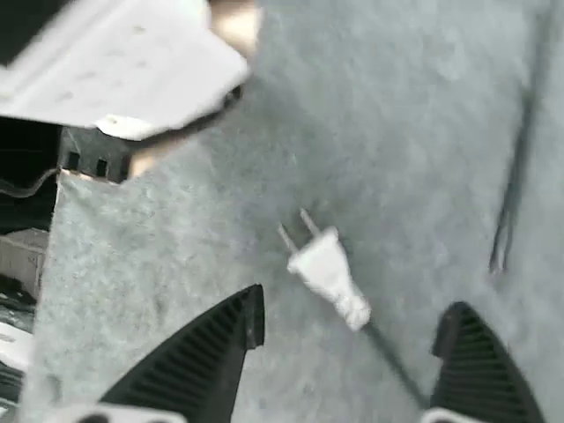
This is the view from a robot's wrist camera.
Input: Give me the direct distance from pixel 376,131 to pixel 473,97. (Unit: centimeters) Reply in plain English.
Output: Around 3.9 centimetres.
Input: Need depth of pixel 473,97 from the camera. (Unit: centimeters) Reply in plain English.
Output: Maybe 15.8 centimetres.
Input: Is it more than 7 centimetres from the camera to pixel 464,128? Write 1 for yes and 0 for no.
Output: 1
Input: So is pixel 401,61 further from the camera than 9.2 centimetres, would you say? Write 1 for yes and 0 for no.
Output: 1
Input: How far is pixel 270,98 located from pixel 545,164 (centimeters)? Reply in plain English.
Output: roughly 11.5 centimetres
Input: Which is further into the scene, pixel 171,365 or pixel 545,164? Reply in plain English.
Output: The more distant is pixel 545,164.
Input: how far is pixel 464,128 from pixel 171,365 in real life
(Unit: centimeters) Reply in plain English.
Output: Approximately 13.9 centimetres.
